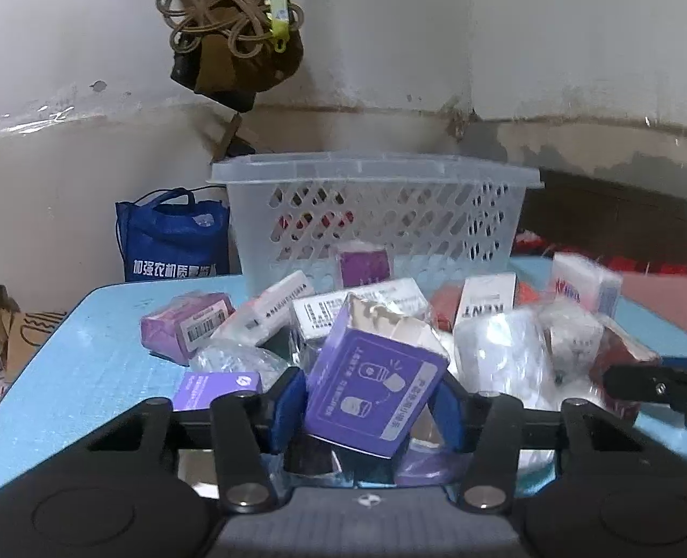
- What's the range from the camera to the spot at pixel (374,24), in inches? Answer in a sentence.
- From the viewpoint of this photo, the spot at pixel (374,24) is 41.5 in away.
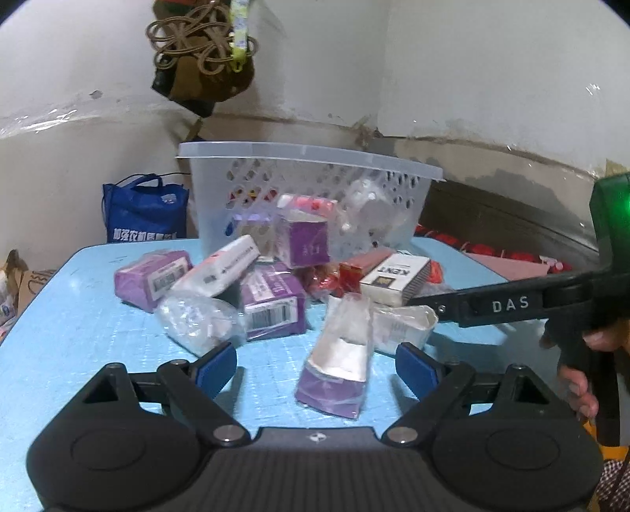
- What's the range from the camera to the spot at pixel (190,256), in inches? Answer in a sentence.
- From the viewpoint of this photo, the spot at pixel (190,256) is 13.0 in away.
